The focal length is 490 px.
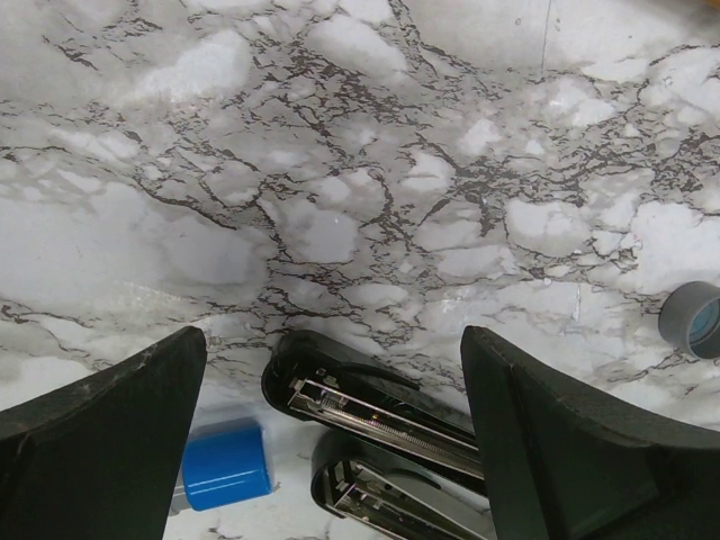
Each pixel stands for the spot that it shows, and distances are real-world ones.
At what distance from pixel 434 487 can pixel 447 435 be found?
35 millimetres

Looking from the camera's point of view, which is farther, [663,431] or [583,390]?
[583,390]

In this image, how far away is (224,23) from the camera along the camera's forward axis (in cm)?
16.0

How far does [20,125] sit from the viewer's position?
159 mm

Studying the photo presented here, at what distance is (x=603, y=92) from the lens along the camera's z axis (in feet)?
0.618

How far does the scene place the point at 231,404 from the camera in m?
0.202

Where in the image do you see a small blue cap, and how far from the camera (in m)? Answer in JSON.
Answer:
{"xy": [225, 461], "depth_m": 0.186}

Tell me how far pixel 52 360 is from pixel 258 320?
0.260 ft

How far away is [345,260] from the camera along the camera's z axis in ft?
0.628

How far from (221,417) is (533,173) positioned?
16.2 cm

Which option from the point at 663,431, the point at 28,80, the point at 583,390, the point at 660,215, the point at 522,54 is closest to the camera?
the point at 663,431

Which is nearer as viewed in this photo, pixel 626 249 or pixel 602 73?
pixel 602 73

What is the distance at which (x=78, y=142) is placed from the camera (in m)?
0.163

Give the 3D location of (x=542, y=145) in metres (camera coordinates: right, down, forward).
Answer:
(0.072, -0.049, 0.191)

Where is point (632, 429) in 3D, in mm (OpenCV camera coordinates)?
(40, 24, 71)

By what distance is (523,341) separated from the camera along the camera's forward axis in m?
0.216

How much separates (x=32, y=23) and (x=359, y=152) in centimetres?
11.2

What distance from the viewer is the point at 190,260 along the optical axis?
182mm
